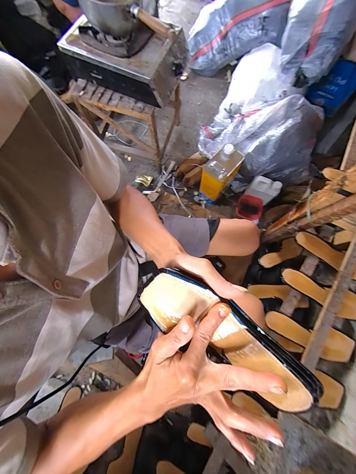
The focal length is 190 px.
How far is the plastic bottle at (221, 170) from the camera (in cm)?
87.8
